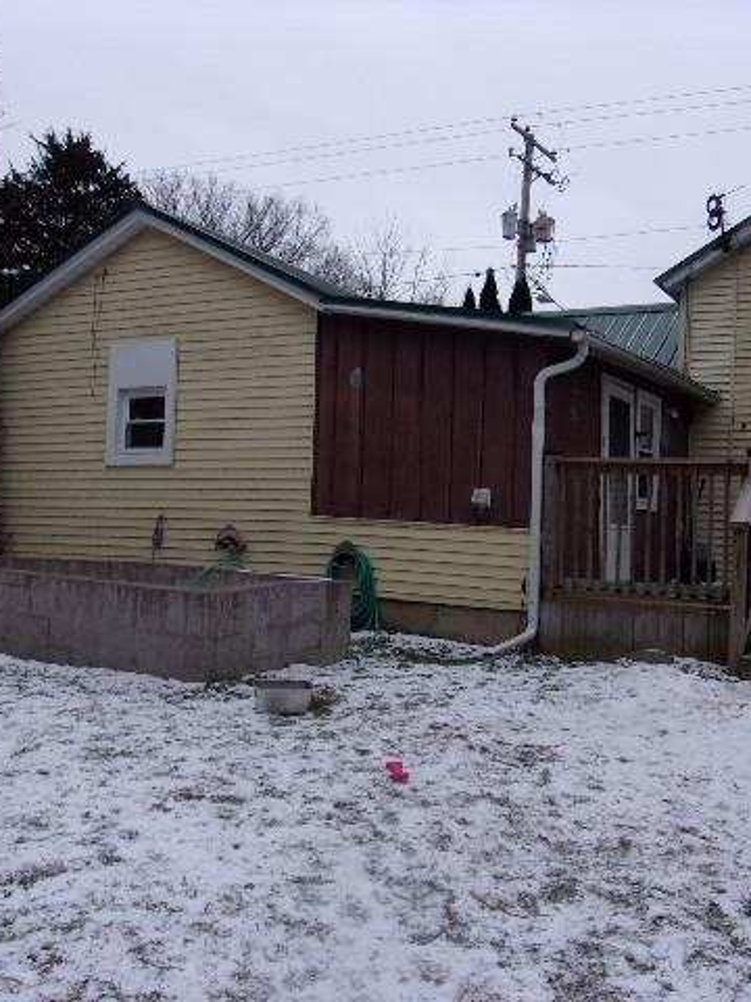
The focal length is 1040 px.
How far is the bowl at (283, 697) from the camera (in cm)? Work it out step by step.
Endpoints: (254, 697), (312, 697)
Real span ≈ 35.6 cm
Apparent span = 312 − 254 = 58 px
Distance = focal length × real span / apparent span = 1040 × 35.6 / 58 = 638.3 cm
